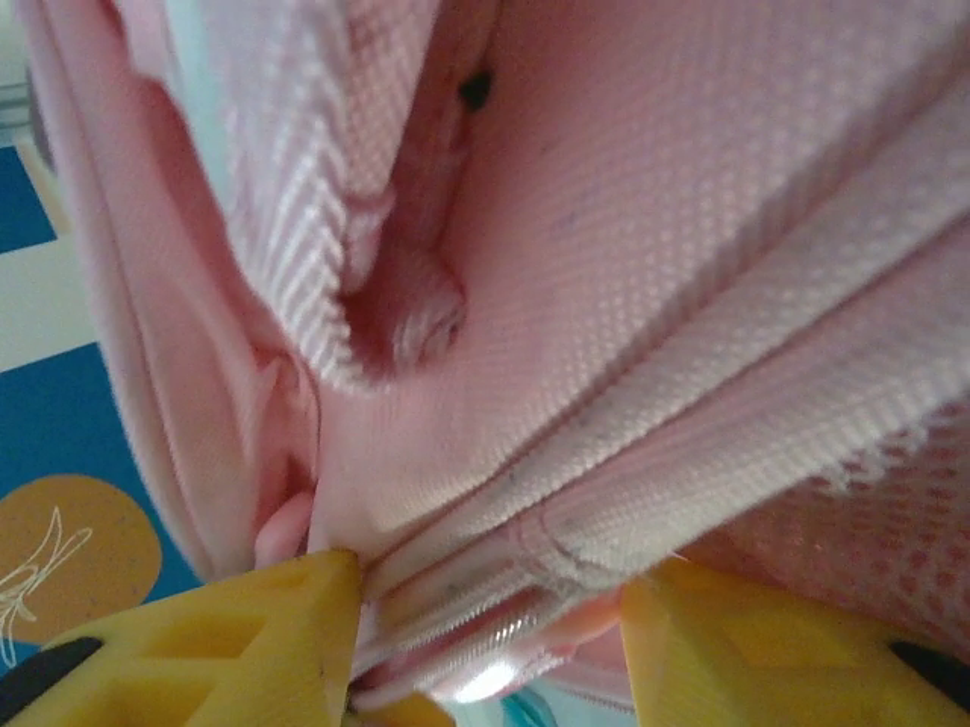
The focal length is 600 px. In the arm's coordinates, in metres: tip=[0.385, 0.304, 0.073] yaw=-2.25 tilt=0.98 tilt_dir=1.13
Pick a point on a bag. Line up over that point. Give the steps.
Bag: at (517, 302)
Where the gripper would land: (490, 576)
Offset right in the picture ≈ 0.000 m
Offset up in the picture ≈ 0.050 m
Picture right, in the arm's axes = (cos(yaw), sin(yaw)) = (cos(-2.25), sin(-2.25)) = (-0.628, -0.778)
Picture up, in the arm's axes = (-sin(yaw), cos(yaw)) = (0.778, -0.628)
Move = offset right × picture right + offset up × picture up = 0.000 × (-0.628, -0.778) + 0.050 × (0.778, -0.628) = (0.039, -0.031) m
New position = tip + move = (0.385, 0.304) + (0.039, -0.031) = (0.424, 0.273) m
Distance to move = √(0.039² + (-0.031)²) = 0.050 m
Lined up before the move (within 0.02 m)? 0.050 ≥ 0.02, so no
